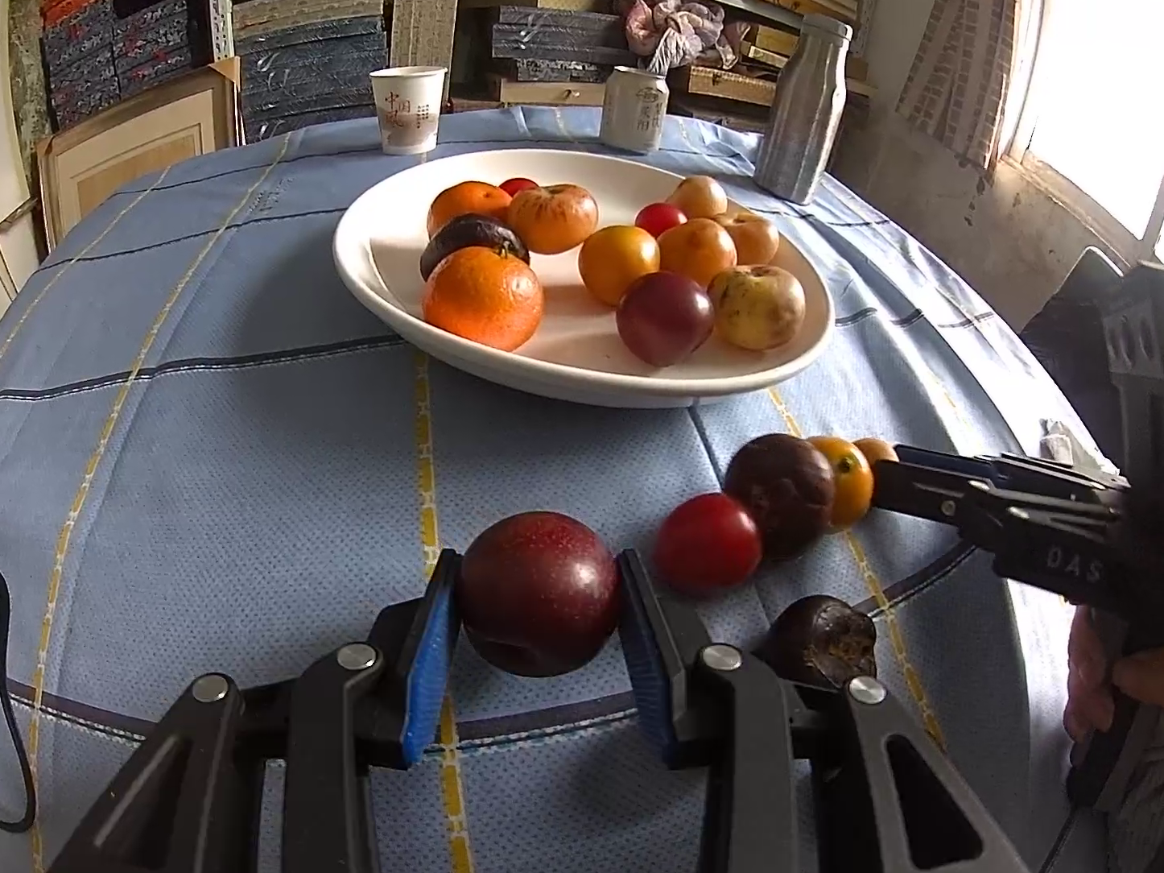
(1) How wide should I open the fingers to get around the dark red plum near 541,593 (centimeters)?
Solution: 3.6 centimetres.
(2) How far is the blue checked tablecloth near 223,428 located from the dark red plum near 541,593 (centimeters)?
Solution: 15.4 centimetres.
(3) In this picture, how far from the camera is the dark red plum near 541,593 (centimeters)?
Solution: 10.0 centimetres.
